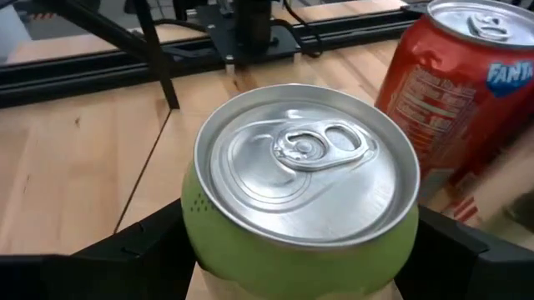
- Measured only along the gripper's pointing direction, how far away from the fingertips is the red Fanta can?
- 0.031 m ahead.
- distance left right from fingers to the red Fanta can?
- Just about 0.080 m to the right.
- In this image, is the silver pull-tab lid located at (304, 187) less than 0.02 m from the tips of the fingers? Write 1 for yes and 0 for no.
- 0
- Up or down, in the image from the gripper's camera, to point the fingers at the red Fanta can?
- In the picture, up.
